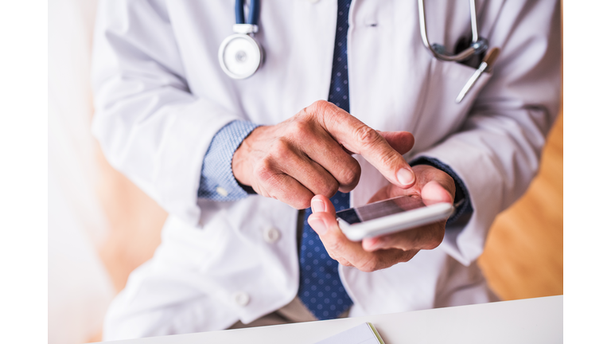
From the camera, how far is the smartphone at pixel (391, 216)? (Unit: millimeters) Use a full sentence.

The smartphone at pixel (391, 216) sits 464 millimetres from the camera.

